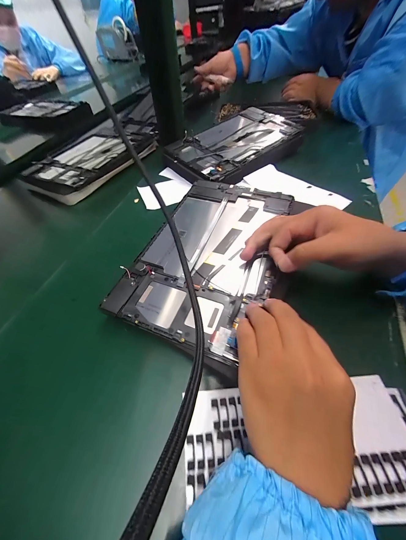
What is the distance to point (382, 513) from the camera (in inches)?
5.08

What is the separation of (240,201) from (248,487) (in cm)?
27.9

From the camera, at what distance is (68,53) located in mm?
1038

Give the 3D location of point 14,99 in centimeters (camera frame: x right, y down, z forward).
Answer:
(-66.7, -60.3, 74.0)

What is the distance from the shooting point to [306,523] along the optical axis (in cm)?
9.3

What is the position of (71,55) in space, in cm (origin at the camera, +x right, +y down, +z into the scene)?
(-65.5, -106.8, 104.0)

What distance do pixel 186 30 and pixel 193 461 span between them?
2470 millimetres

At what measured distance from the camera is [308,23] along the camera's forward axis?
51.2 cm

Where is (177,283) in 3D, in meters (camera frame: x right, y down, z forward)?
(-0.026, 0.013, 0.212)

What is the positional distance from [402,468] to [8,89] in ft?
4.075

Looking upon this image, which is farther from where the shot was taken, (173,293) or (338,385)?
(173,293)

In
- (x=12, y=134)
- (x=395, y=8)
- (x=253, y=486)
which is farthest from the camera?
(x=12, y=134)

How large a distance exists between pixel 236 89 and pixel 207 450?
31.38 inches

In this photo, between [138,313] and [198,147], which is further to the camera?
[198,147]

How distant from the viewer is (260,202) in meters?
0.284

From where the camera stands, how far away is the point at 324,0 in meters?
0.458

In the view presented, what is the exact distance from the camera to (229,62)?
0.533 m

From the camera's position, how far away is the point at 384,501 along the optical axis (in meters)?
0.131

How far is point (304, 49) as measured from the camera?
1.865ft

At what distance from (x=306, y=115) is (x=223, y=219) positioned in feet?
1.412

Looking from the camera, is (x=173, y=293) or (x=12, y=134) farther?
(x=12, y=134)

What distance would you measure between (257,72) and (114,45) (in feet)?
3.545

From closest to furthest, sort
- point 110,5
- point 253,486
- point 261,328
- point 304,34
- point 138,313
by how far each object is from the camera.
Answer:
point 253,486 → point 261,328 → point 138,313 → point 304,34 → point 110,5
